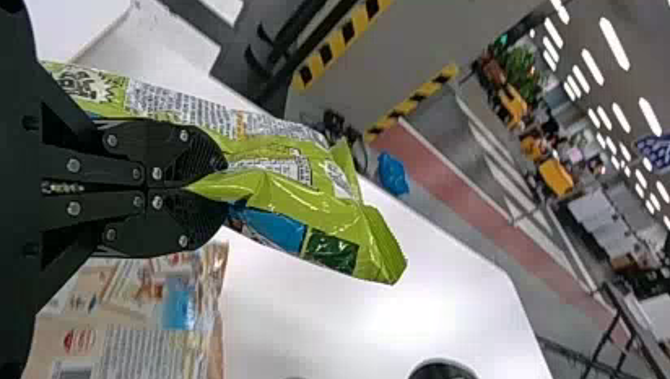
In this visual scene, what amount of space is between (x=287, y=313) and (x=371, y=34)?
6.506ft

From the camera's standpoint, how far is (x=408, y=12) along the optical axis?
1.977 metres

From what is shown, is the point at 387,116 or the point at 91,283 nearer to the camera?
the point at 91,283

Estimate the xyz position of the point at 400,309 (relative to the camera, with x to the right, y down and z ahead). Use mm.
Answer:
(111, 202, 593)

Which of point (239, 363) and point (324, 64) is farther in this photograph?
point (324, 64)

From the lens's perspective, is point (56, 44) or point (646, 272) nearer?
point (56, 44)

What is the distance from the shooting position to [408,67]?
218.2 centimetres

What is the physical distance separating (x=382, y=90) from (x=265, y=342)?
211.9 cm

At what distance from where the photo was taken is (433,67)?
217.4cm

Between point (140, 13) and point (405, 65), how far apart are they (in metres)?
1.444

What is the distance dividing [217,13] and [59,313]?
2.286m

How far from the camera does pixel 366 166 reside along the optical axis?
2.321m

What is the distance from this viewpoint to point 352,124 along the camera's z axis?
248.3cm

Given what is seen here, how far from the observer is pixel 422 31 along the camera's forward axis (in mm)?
2033

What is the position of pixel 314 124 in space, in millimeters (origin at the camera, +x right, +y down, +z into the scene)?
(-128, -412, 2234)

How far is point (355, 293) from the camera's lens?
0.531 m

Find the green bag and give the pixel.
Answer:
[313,182]

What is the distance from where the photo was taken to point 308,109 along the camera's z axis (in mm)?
2281
